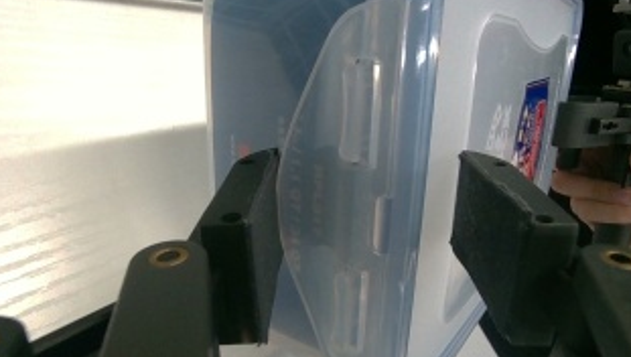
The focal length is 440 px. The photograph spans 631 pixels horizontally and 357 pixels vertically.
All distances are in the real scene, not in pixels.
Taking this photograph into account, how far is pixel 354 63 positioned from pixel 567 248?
2.49 inches

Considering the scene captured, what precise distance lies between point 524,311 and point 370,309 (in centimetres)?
5.2

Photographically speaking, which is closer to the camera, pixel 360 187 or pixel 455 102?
pixel 360 187

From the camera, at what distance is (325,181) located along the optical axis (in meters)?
0.13

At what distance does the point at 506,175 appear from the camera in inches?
3.99

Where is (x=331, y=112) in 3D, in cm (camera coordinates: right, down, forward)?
(0.5, -1.8, 11.9)

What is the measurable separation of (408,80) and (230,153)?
3.50 inches

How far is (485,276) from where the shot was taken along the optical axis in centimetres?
9.7

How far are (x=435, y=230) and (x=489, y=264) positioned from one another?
4.7 centimetres

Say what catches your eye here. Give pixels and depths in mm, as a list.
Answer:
- box (398,106): 105 mm

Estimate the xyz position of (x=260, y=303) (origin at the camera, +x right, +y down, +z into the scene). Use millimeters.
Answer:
(-11, 25, 89)

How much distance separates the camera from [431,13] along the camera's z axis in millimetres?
100

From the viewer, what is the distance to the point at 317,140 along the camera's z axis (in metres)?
0.13

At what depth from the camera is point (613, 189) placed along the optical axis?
289mm

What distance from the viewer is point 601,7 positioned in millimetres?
953

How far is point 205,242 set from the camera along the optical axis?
0.08 meters

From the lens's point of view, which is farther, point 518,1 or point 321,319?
point 518,1

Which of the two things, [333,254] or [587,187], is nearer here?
[333,254]
